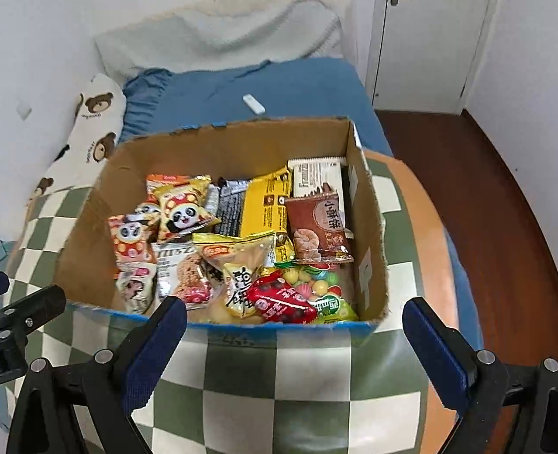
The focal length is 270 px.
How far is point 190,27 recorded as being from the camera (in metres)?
1.158

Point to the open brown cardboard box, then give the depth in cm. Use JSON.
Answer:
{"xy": [226, 144], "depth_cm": 35.4}

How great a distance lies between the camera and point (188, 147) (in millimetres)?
358

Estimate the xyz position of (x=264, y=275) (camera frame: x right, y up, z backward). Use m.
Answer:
(-0.014, -0.048, -0.264)

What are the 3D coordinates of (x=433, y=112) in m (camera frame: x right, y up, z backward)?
(1.241, 0.925, -1.784)

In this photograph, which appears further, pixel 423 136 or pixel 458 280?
pixel 423 136

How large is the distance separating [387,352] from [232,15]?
1604 millimetres

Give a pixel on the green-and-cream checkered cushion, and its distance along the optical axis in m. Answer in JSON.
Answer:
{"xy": [278, 398], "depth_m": 0.245}

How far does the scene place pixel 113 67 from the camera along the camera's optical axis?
125.8 centimetres

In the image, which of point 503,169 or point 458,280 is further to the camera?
point 503,169

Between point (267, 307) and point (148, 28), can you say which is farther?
point (148, 28)

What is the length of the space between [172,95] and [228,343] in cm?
138.7

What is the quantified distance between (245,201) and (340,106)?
92.9cm

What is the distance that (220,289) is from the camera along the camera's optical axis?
0.940ft

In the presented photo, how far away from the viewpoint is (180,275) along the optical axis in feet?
0.961

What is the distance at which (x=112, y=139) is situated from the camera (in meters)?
1.066

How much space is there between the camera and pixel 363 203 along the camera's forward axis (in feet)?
0.893

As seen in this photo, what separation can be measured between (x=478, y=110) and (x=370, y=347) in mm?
2187

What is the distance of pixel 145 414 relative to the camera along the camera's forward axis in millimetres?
251
